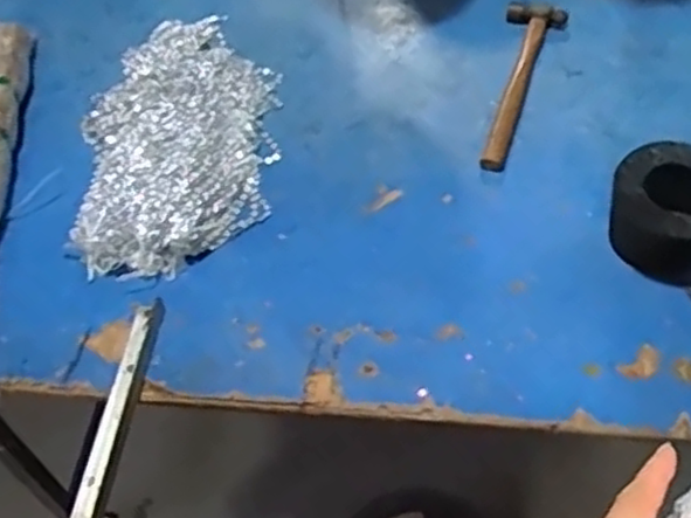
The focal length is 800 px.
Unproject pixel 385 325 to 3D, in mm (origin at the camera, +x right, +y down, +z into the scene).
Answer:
(39, 65, 794)

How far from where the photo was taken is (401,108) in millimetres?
994

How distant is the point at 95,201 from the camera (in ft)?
2.986

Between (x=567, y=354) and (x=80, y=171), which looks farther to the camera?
(x=80, y=171)

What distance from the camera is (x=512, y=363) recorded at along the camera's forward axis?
0.759 meters

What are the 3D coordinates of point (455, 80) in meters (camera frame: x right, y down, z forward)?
(0.137, -0.224, 1.000)

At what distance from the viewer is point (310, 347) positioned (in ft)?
2.571

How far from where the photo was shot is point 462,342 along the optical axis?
0.777 meters

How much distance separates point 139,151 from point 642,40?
0.646m

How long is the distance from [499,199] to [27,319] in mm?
522

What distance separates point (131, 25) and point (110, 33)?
1.43 inches

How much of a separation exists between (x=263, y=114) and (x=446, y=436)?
0.593m

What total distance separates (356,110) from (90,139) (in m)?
0.328

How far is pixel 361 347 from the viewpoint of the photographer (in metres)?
0.780

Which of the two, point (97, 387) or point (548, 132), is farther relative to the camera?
point (548, 132)

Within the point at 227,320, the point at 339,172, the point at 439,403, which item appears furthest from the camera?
the point at 339,172

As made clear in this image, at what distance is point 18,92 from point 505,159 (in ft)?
2.036

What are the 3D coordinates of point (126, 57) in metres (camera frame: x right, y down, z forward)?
(-0.294, -0.270, 1.072)

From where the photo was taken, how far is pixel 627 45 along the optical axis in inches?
40.30

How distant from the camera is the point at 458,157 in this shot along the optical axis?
0.927m

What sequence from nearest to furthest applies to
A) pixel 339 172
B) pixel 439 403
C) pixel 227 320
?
1. pixel 439 403
2. pixel 227 320
3. pixel 339 172

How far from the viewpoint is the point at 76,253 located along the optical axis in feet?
2.886

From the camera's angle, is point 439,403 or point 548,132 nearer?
point 439,403
